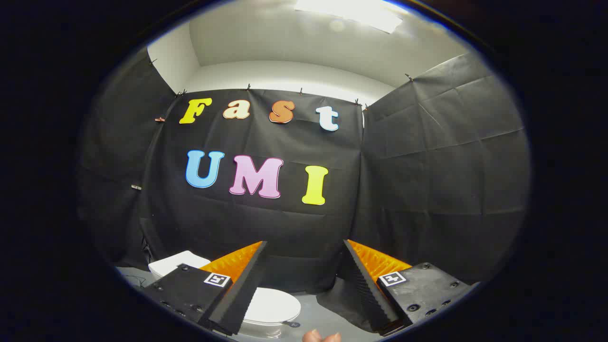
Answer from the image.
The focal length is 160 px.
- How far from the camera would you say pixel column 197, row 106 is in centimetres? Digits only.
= 101.8
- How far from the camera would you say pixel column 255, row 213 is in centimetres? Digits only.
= 96.7
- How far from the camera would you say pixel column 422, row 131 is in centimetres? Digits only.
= 68.7
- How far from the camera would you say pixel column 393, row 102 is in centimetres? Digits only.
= 92.2
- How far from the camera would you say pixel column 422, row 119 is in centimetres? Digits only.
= 68.2
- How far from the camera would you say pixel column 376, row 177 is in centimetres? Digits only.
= 100.7
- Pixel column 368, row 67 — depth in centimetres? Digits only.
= 167.7
